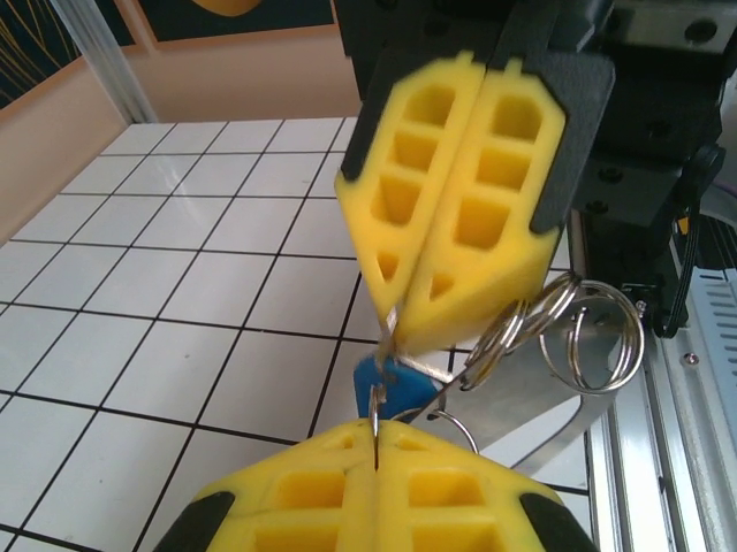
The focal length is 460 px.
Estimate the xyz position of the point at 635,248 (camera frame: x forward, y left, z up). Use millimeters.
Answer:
(395, -235, 26)

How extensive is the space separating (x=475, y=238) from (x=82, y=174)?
0.77 meters

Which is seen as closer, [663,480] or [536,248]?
[536,248]

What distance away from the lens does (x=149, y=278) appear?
50.7 cm

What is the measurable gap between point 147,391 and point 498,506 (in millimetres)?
411

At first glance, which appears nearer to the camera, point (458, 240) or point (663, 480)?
point (458, 240)

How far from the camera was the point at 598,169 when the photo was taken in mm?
136

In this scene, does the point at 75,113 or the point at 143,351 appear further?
the point at 75,113

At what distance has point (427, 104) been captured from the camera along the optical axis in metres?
0.11

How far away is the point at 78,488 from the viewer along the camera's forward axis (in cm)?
35.4

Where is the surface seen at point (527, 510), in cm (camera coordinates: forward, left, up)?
(6.0, -2.2, -3.1)

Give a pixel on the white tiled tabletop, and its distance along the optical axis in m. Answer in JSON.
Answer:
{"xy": [174, 265], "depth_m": 0.517}

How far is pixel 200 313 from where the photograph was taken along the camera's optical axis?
1.506 feet

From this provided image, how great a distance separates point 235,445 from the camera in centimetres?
35.7

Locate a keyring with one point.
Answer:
[593,334]

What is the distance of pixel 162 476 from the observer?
0.35 meters

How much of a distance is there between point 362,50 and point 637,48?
0.241 ft

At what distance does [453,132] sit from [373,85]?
24 millimetres

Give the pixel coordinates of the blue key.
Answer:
[392, 385]

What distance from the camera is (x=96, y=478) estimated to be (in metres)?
0.36
